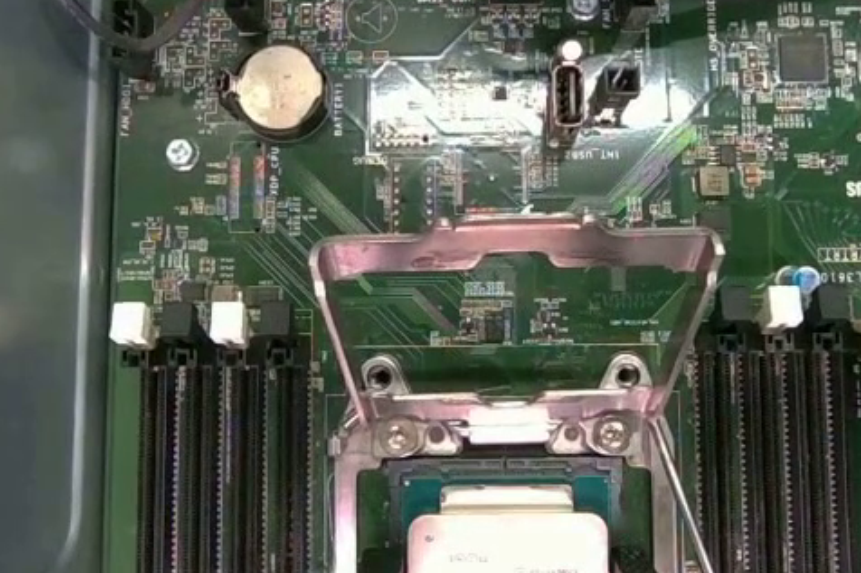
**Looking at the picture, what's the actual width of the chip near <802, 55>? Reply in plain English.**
roughly 1.2 centimeters

